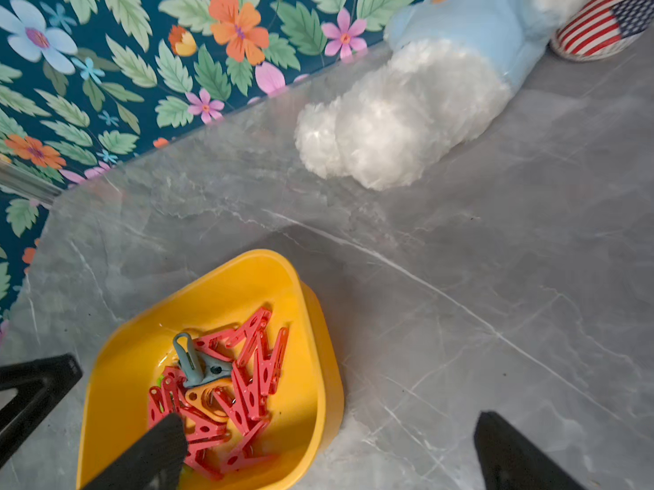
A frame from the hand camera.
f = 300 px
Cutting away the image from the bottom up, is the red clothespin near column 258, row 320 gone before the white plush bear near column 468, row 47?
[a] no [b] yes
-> [b]
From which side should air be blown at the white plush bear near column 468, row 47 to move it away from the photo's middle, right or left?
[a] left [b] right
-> [a]
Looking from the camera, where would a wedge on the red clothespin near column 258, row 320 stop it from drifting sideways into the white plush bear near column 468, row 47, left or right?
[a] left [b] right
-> [b]
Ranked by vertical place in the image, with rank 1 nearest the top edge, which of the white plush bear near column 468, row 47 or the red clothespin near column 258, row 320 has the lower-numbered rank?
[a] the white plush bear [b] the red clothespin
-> [a]
